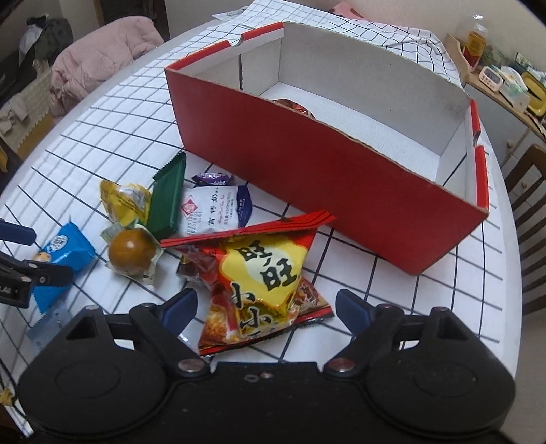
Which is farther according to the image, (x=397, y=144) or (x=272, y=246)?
(x=397, y=144)

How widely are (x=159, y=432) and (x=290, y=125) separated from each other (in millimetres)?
167

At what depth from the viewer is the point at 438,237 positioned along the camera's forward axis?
152 mm

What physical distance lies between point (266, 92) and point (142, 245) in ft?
0.946

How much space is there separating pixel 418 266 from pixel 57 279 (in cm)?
30.3

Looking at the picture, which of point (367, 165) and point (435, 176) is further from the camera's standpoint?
point (435, 176)

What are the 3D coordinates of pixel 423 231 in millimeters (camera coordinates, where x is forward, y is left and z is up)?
(156, -110, 1)

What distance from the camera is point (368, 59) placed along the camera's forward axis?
255mm

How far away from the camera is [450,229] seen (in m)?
0.139

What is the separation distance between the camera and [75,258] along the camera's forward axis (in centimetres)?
18.3

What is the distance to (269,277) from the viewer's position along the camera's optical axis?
0.139 meters

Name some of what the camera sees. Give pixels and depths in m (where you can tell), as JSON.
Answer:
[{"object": "small purple candy", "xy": [210, 178], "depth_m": 0.230}, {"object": "shelf", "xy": [494, 94]}, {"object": "red-and-yellow snack bag", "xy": [263, 269], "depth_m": 0.139}, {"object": "red box", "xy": [327, 177], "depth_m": 0.178}, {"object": "wooden chair", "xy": [527, 192]}]

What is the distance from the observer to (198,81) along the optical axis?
0.170m

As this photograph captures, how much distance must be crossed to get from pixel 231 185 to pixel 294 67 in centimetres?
23.2

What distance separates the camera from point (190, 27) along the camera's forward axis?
0.903 m

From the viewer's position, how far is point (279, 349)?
0.586ft

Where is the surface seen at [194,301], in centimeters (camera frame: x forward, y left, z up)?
(12.9, 4.0, -3.7)

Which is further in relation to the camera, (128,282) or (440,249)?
(128,282)
